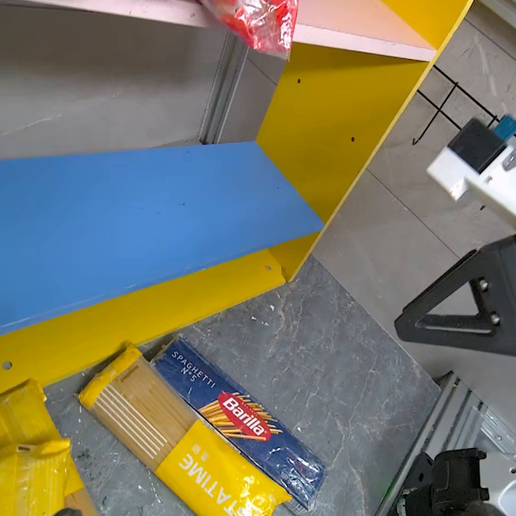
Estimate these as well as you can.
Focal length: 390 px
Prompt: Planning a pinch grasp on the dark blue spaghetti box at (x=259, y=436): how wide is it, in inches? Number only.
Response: 2.4

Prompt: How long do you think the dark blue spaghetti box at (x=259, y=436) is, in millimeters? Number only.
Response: 267

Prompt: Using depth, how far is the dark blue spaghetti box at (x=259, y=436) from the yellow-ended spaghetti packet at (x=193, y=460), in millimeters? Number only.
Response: 88

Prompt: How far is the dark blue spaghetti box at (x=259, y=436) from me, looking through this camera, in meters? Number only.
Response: 0.501

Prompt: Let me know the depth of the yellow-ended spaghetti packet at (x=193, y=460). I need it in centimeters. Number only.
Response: 45.9

